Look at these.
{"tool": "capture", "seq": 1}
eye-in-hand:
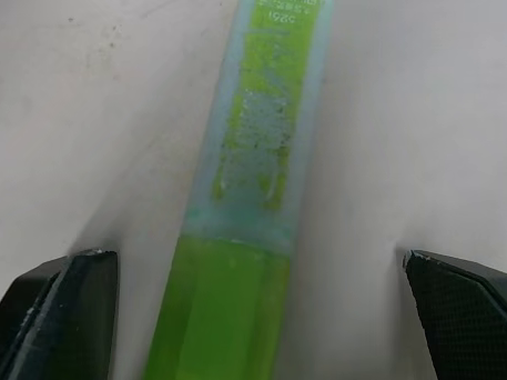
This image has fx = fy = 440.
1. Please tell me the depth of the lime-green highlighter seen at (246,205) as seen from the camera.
approx. 3.7 inches
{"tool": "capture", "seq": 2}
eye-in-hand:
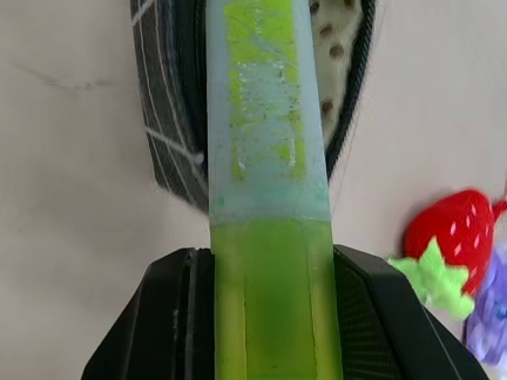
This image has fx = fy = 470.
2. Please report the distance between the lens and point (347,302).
approx. 3.3 inches
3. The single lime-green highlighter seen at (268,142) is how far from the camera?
approx. 3.9 inches
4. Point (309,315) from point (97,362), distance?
approx. 1.5 inches
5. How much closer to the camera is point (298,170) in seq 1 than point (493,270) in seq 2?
14.6 inches
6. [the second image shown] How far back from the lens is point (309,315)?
approx. 3.3 inches
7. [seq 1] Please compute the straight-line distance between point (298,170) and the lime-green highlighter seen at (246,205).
approx. 0.6 inches
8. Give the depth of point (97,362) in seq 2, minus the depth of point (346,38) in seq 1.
-2.2 inches
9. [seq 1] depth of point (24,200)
approx. 3.8 inches
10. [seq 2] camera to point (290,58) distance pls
approx. 4.3 inches
